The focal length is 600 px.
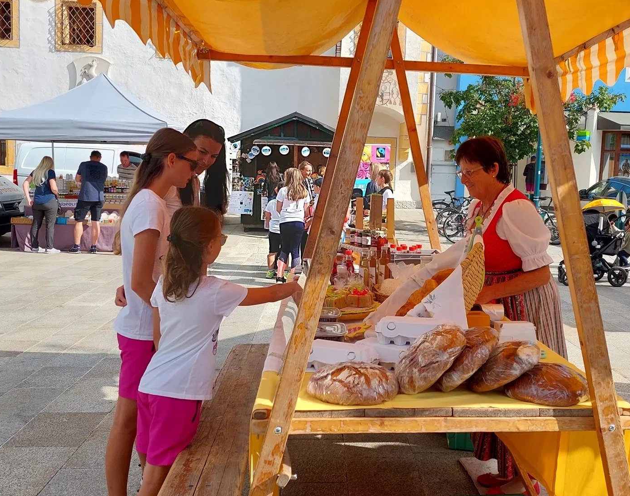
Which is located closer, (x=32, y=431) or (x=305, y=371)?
(x=305, y=371)

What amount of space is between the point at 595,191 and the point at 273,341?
1342 cm

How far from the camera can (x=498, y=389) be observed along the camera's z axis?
6.17 feet

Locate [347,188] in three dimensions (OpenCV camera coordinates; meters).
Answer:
(0.09, -0.17, 1.70)

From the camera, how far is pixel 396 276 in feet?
10.6

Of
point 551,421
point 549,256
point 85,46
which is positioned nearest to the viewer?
point 551,421

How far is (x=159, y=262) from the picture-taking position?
2468mm

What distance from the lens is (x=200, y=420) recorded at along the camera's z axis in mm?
2527

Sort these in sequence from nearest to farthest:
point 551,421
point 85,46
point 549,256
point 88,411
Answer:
point 551,421 → point 549,256 → point 88,411 → point 85,46

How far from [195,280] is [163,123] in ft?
30.2

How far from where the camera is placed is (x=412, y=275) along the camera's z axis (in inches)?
110

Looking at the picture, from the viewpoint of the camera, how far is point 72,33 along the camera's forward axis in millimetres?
20895

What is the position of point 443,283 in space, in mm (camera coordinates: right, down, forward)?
(448, 123, 2102)

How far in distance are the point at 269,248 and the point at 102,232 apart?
405cm

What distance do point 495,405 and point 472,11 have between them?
228cm

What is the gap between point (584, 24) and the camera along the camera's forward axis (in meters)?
3.07

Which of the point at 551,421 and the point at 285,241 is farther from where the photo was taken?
the point at 285,241

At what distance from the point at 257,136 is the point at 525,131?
261 inches

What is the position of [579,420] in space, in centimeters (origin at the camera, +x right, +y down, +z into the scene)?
(77, 50, 175)

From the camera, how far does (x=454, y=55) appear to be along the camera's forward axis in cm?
429

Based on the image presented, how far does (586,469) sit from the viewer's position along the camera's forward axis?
1810mm

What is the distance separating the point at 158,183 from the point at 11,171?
66.2ft

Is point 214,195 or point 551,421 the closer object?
point 551,421
